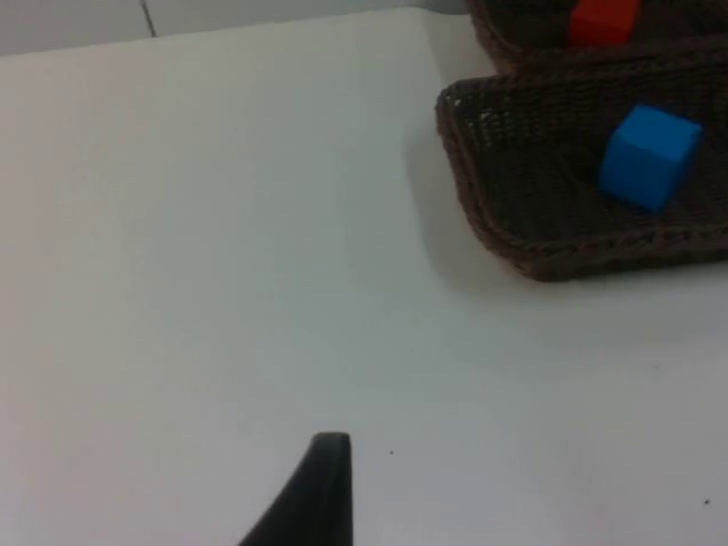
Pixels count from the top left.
<question>What's the depth of the red cube at (605, 17) in this frame, in millimeters?</question>
<answer>approx. 604 mm</answer>
<question>Which would the camera see as farther away: the blue cube at (649, 156) or the point at (666, 19)?</question>
<answer>the point at (666, 19)</answer>
<question>Tell me the distance between the camera and the point at (25, 411). Use millimeters.</question>
<answer>approx. 453 mm</answer>
<question>So which is further, the point at (256, 343) or the point at (401, 197)?</question>
<answer>the point at (401, 197)</answer>
<question>How far from the camera would you say the point at (512, 68) is, in millimeters?</question>
<answer>approx. 573 mm</answer>
